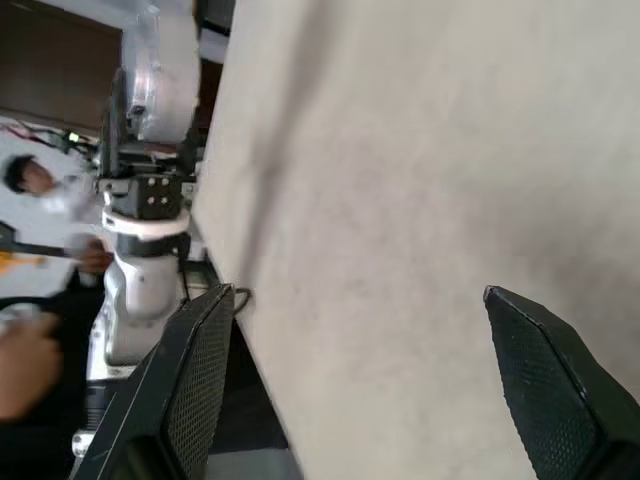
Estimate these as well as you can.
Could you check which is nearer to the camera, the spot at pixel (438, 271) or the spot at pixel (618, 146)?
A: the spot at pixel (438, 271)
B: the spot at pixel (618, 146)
B
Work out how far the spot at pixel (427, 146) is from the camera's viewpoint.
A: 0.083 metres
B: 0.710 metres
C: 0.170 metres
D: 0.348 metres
C
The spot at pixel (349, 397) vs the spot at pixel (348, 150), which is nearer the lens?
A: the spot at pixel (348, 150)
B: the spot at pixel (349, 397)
B
